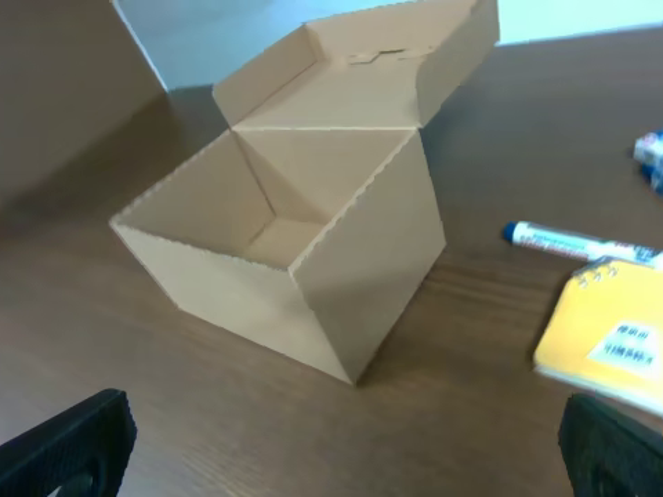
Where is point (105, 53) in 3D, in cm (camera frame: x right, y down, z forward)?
(-46.7, -40.5, 93.7)

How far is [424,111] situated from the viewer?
0.281m

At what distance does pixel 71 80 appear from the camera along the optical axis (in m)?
0.892

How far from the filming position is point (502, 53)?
0.559m

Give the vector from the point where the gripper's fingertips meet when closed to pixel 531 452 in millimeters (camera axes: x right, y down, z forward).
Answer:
(94, 65, 119)

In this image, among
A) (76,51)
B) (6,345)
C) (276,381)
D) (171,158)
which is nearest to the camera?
(276,381)

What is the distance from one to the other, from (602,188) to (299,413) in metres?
0.270

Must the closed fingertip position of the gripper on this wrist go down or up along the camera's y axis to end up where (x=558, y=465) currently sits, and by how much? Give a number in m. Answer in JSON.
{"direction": "down", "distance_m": 0.068}

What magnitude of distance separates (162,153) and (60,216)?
0.176 meters

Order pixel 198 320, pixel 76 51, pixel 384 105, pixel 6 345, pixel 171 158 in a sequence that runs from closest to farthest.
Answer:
pixel 384 105 → pixel 198 320 → pixel 6 345 → pixel 171 158 → pixel 76 51

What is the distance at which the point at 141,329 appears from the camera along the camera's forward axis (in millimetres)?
401

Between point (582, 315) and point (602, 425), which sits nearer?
point (602, 425)

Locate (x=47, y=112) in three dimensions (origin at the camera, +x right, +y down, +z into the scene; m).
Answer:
(-0.540, -0.259, 0.866)

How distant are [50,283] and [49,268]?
0.040 meters

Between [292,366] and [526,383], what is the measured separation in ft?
0.491

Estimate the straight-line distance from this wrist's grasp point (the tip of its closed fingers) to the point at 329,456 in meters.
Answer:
0.176

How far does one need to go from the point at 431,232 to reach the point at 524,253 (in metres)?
0.065

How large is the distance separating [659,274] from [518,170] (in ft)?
0.526

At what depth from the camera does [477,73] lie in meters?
0.540

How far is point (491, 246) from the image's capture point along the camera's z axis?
0.322m

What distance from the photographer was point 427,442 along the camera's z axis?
23.6 centimetres

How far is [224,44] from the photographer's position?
2.774 ft

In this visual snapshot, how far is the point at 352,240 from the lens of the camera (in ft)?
0.810

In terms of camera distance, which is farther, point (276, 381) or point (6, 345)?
point (6, 345)

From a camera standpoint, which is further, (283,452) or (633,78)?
(633,78)

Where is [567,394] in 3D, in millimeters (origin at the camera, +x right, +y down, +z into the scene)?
(122, 76, 227)

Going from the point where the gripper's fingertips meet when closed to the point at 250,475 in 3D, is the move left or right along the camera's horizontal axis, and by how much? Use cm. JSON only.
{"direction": "left", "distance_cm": 5.0}
